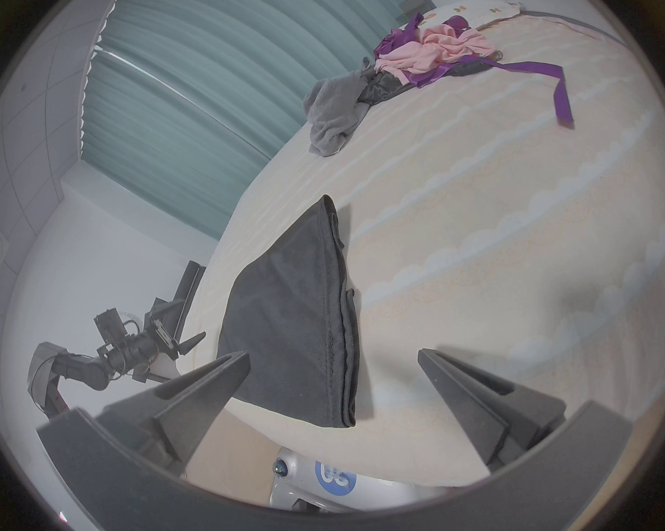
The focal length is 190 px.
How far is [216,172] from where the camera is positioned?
158.8 centimetres

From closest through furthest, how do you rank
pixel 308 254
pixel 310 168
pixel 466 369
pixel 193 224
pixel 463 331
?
pixel 466 369
pixel 463 331
pixel 308 254
pixel 310 168
pixel 193 224

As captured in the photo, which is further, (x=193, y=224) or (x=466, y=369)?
(x=193, y=224)

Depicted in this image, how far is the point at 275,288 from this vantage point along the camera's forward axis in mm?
229

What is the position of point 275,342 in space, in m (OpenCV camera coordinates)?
(-0.061, 0.083, 0.185)

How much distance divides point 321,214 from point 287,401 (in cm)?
20.2

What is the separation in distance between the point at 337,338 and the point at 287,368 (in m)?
0.063

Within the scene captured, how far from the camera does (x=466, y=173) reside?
13.0 centimetres

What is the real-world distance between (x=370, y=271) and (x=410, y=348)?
2.94 inches

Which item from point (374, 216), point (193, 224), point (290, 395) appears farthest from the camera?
point (193, 224)

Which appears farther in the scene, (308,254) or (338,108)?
(338,108)

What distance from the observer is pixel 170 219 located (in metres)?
1.983

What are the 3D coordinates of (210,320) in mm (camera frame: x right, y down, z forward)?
(-367, 168, 485)

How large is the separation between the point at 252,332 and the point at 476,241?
0.257 m

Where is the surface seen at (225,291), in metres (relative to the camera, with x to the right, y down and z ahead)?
(-0.307, 0.076, 0.483)

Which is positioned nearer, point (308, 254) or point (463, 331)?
point (463, 331)

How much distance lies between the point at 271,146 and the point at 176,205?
61.19 inches

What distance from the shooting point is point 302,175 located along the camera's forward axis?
43.6 centimetres

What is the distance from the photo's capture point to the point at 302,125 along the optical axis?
1.293 meters

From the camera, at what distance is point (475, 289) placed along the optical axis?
98 mm

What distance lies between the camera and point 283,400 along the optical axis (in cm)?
14.9

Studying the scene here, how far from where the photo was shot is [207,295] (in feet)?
2.171

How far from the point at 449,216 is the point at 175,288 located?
2.876m
